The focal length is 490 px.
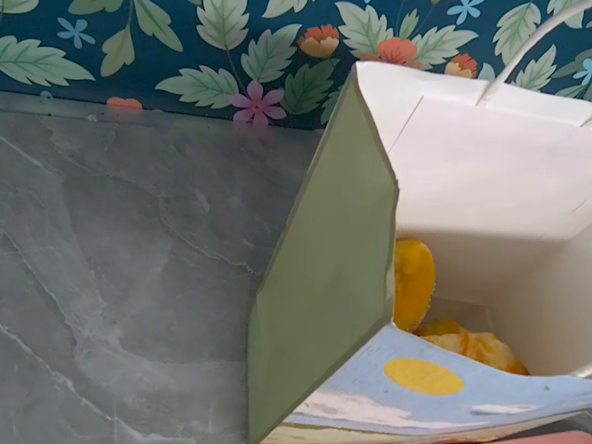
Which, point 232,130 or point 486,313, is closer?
point 486,313

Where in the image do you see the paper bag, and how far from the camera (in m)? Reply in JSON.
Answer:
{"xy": [543, 195], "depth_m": 0.299}

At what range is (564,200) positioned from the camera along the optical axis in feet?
0.998

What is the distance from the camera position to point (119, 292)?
41.8 cm

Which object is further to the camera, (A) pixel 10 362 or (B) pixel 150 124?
(B) pixel 150 124

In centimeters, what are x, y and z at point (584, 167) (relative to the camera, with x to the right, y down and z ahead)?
(17.0, -3.0, 27.6)

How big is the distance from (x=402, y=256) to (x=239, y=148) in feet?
0.813

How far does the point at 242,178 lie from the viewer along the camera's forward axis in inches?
19.80

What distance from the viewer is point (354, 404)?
0.237 meters

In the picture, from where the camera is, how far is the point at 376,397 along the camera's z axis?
22.5 cm

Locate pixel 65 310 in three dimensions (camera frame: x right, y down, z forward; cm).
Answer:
(-17.9, 6.8, 40.1)

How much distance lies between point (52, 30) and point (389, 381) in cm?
41.8

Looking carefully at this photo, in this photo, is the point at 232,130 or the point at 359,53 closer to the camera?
the point at 359,53

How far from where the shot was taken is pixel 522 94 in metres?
0.233

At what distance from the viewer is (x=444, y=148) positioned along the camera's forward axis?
0.262 metres

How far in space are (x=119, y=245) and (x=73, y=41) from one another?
17.6 centimetres

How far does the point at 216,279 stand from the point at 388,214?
300mm

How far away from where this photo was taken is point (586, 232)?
0.326 m
